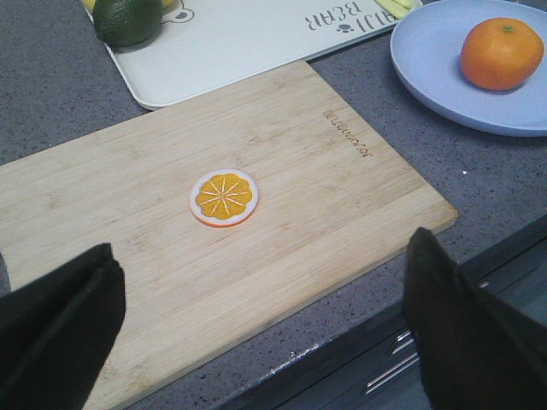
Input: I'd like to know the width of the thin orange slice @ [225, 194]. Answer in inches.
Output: 2.2
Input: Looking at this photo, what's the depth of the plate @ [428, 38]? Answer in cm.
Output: 48.9
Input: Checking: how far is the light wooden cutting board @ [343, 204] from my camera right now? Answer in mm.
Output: 344
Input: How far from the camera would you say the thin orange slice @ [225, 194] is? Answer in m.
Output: 0.349
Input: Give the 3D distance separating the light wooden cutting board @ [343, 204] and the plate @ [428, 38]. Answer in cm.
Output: 26.6
